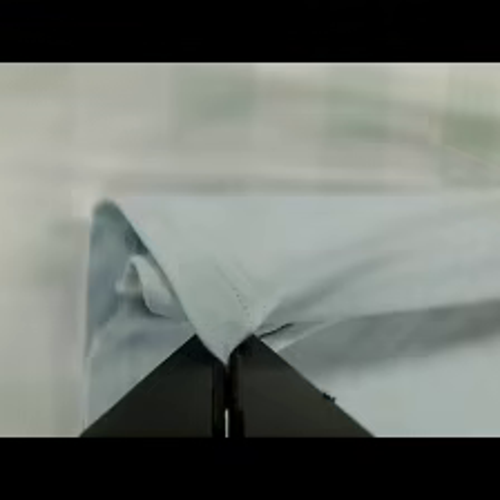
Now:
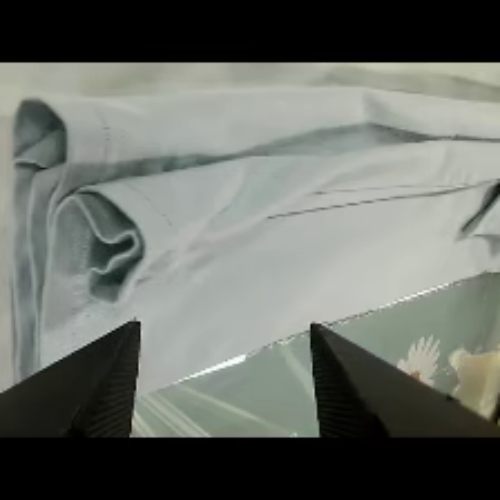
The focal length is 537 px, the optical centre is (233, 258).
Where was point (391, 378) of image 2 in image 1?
on the gripper
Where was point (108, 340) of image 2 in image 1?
on the gripper
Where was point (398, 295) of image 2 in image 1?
out of view
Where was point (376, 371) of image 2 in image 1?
on the gripper
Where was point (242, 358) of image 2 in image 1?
out of view
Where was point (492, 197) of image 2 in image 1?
out of view
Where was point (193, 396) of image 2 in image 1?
out of view
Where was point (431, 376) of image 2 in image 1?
out of view
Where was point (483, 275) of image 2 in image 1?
out of view
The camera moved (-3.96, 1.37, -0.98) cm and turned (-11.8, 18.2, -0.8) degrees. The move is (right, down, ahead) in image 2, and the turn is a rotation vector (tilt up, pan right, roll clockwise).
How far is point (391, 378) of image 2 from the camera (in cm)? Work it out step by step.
Same point in image 1: it moves with the camera, so can't triangulate
Depth by eye ≈ 9.2 cm
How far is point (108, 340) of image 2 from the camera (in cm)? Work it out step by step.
Same point in image 1: it moves with the camera, so can't triangulate
Depth by eye ≈ 10.6 cm
